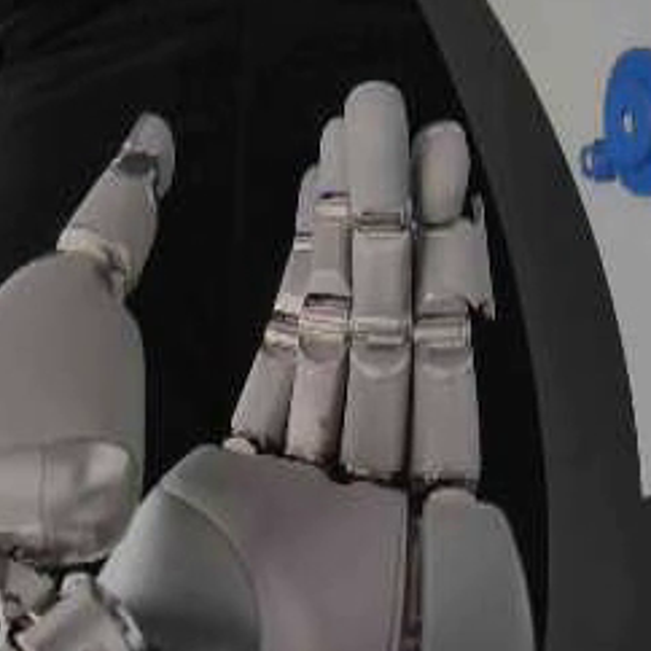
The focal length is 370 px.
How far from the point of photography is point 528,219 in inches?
12.53

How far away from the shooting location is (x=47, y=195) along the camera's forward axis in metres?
0.808

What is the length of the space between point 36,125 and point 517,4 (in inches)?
52.17

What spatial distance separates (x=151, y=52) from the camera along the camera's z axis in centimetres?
88.3

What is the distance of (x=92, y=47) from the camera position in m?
0.919

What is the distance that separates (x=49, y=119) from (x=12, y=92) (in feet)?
1.156

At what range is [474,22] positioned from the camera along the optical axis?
339 millimetres

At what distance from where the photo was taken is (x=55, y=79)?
0.904 meters

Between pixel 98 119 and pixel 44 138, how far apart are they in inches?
8.94

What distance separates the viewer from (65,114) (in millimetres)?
864

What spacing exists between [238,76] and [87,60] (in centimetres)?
61.5

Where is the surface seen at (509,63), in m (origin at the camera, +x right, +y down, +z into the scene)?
(0.183, -0.178, 0.291)

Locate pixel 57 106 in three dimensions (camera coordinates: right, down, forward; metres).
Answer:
(-0.859, -0.569, 0.877)

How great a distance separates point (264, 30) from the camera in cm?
85.7

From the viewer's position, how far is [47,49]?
951mm

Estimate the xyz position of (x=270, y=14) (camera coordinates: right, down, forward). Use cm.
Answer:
(-11.9, -69.4, 86.8)
